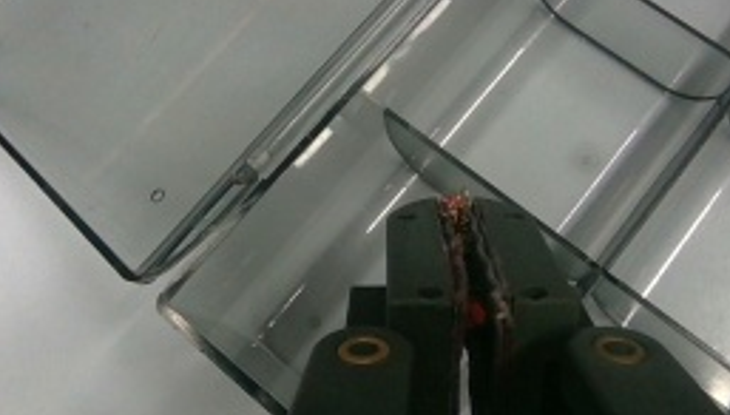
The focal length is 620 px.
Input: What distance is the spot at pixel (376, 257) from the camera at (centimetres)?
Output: 15.7
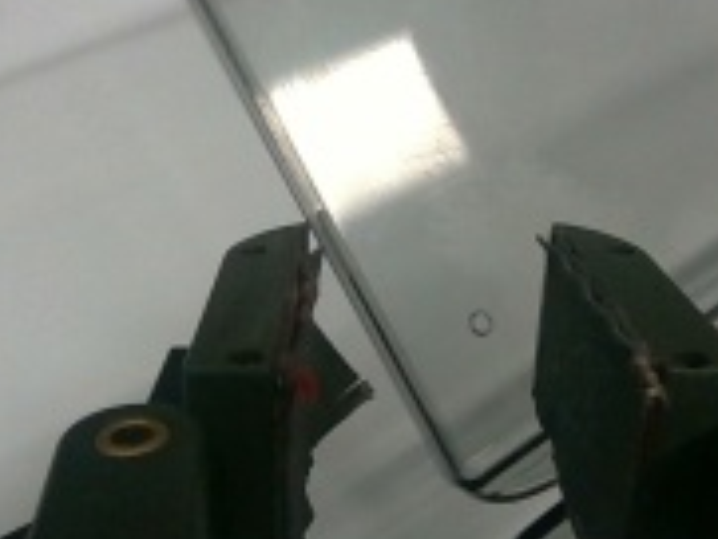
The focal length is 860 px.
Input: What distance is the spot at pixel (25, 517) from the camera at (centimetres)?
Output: 14.4
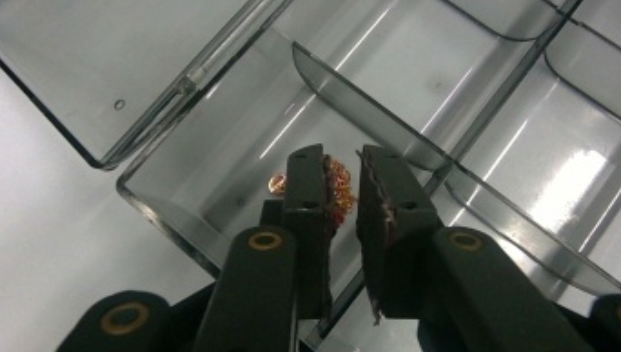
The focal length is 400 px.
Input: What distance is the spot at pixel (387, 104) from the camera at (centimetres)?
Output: 14.0
